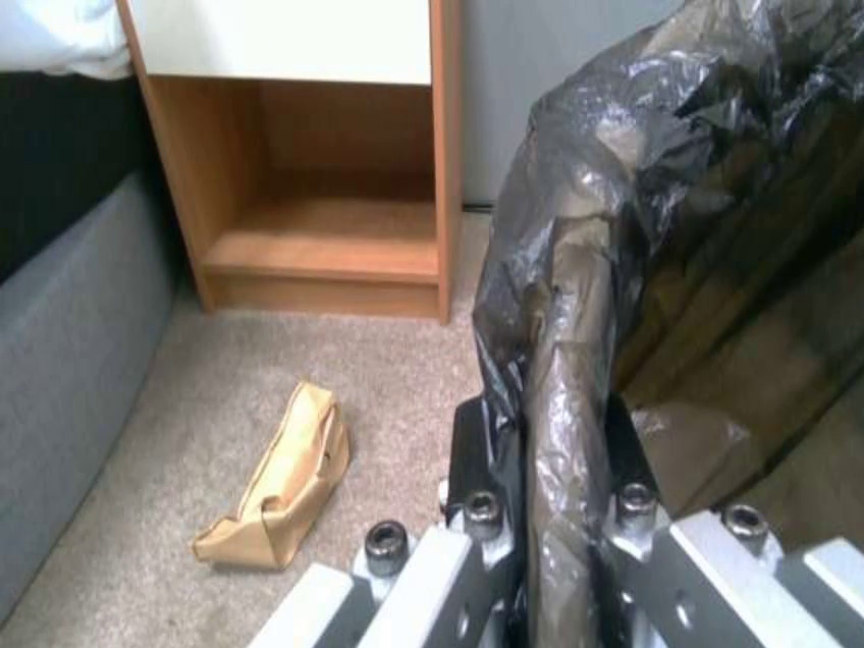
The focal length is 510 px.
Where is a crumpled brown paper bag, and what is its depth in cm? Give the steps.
Position in the image: (281, 479)
Edges: (256, 469), (320, 512)
Size in the image = √((320 − 256)² + (512 − 469)²) = 77 px
True size ≈ 7.8 cm
Distance = focal length × true size / size in the image = 510 × 7.8 / 77 = 51.7 cm
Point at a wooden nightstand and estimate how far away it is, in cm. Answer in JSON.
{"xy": [306, 204], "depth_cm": 88.6}
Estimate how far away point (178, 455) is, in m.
0.597
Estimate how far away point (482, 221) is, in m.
1.012
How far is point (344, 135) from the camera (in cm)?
95.7
